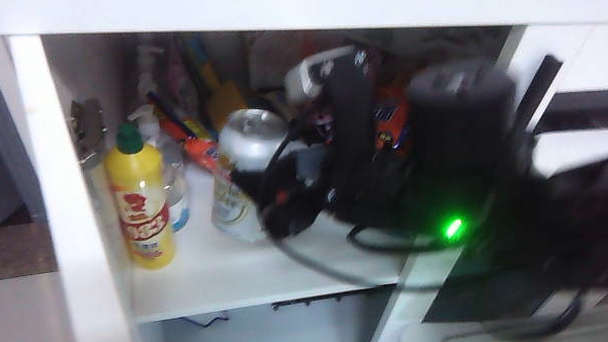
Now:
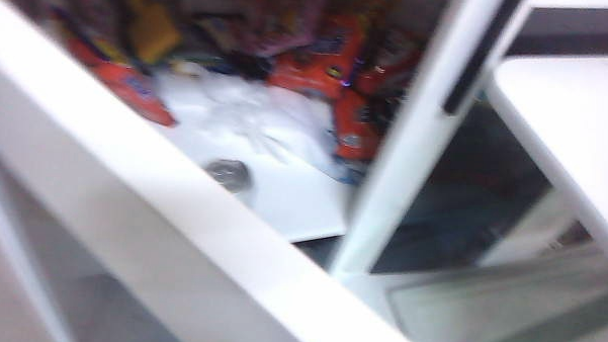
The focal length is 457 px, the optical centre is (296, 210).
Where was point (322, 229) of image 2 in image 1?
[377, 277]
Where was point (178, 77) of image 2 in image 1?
hidden
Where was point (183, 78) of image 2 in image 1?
hidden
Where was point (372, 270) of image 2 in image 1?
[425, 319]
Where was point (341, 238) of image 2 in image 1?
[395, 286]
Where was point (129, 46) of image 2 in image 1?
[208, 120]
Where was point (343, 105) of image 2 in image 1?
hidden
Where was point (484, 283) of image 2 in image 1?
[539, 333]
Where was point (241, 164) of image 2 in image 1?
hidden
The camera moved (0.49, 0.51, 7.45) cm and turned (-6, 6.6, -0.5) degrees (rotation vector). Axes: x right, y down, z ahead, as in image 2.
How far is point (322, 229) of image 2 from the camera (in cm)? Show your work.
Match in image 1: (377, 277)
Lens distortion: small
Without the rotation = (377, 277) rotated by (6, -6.6, 0.5) degrees = (323, 229)
Parallax in x = 323 - 322 = 1 px, too small to triangulate
Depth by eye: about 63.5 cm
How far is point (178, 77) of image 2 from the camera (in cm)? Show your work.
Match in image 1: hidden, so can't triangulate
Depth by eye: about 76.2 cm
